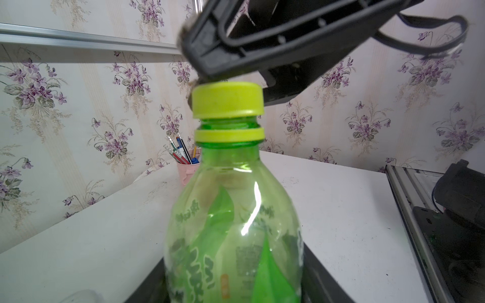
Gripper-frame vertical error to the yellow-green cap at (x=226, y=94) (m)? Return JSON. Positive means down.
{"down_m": -0.076}
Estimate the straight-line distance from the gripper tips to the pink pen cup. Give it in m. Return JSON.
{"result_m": 0.326}
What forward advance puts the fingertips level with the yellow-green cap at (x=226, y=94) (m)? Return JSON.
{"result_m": 0.006}
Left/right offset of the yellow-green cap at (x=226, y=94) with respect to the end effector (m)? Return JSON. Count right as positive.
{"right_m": -0.005}
